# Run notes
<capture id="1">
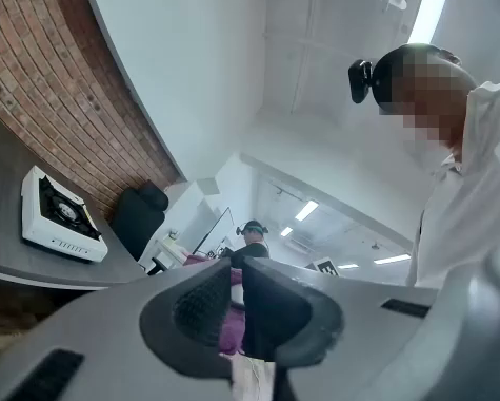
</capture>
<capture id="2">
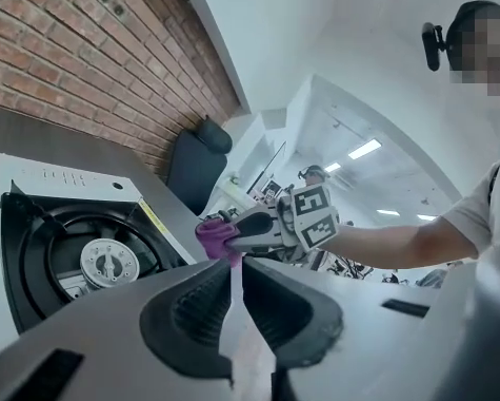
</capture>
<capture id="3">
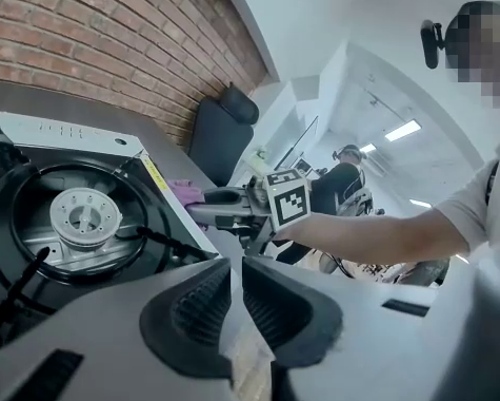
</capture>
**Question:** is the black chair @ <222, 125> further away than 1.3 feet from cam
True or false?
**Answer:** true

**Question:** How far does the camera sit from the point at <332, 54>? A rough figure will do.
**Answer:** Roughly 3 feet.

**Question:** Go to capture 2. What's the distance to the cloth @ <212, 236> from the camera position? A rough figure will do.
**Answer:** Depth: 1 foot.

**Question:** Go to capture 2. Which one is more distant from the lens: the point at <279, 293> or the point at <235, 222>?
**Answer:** My answer is the point at <235, 222>.

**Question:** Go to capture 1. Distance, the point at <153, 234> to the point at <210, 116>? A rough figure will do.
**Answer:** approx 4 feet

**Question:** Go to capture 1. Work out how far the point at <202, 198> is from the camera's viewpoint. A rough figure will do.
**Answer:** About 7 feet.

